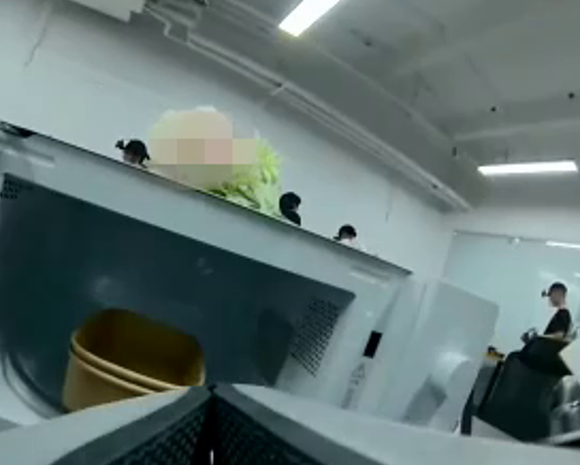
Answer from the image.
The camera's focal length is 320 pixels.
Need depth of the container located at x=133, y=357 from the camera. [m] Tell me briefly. That's 0.3 m.
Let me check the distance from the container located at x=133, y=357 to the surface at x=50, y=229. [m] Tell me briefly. 0.2 m
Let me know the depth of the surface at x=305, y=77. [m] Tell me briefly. I'd estimate 3.6 m.
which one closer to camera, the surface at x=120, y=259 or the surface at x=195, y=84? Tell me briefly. It's the surface at x=120, y=259.
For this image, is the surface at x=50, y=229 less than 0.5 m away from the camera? Yes.
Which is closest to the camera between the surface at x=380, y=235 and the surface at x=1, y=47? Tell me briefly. The surface at x=1, y=47 sits closer.
